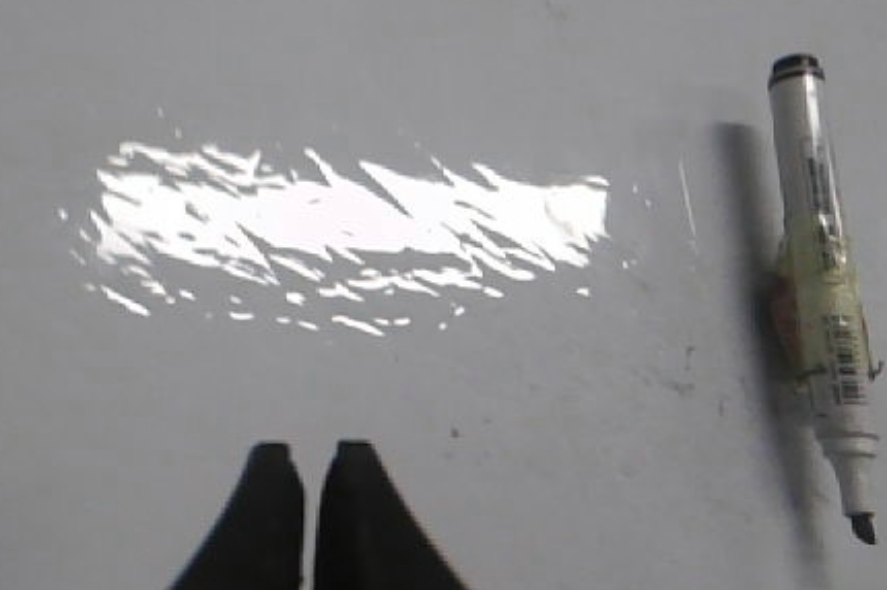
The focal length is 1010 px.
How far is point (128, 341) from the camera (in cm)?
24.3
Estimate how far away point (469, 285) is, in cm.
27.1
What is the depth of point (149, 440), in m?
0.235
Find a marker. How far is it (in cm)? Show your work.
Pixel: (817, 300)
Opposite edges: (775, 62), (863, 541)
Apparent size = √((863 − 775)² + (541 − 62)²) = 487 px
Actual size ≈ 13.6 cm
Distance from the camera = focal length × actual size / apparent size = 1010 × 13.6 / 487 = 28.2 cm
